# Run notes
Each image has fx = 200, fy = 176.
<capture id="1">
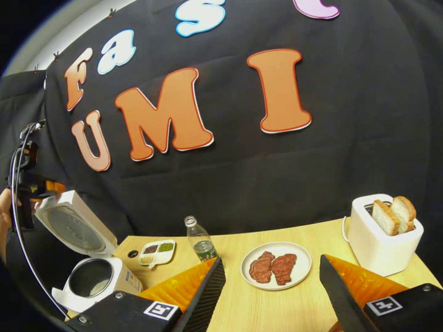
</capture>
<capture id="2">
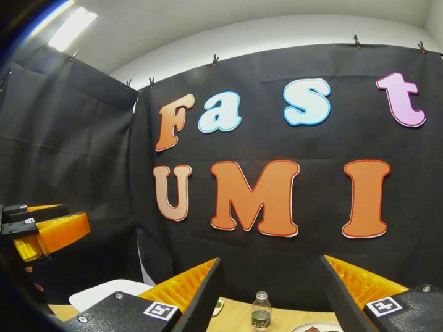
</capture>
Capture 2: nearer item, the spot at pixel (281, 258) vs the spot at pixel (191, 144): The spot at pixel (281, 258)
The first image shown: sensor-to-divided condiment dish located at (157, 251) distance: 710 millimeters
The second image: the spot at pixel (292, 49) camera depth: 786 millimeters
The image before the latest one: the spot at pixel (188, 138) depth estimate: 689 millimeters
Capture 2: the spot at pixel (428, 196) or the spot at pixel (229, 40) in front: The spot at pixel (428, 196)
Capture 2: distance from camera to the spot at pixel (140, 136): 1113 millimeters
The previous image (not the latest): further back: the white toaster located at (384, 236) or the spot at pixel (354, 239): The spot at pixel (354, 239)
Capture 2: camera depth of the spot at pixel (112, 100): 1118 millimeters
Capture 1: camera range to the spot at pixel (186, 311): 73 millimeters
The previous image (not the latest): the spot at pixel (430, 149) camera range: 431 millimeters
